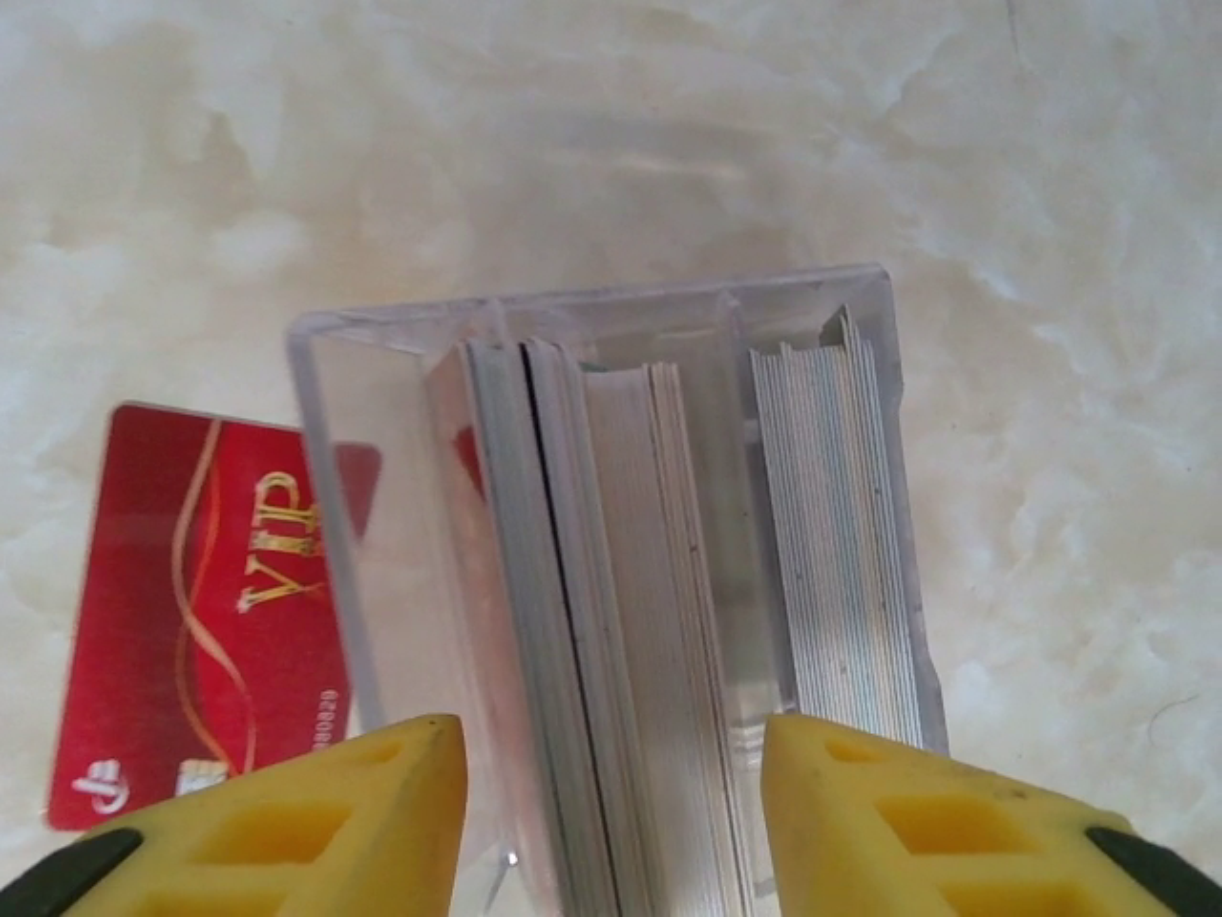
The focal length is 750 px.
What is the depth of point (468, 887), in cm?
16.8
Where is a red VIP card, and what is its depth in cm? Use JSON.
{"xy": [210, 677], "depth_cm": 15.3}
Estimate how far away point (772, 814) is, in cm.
9.0
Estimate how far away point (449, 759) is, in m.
0.086
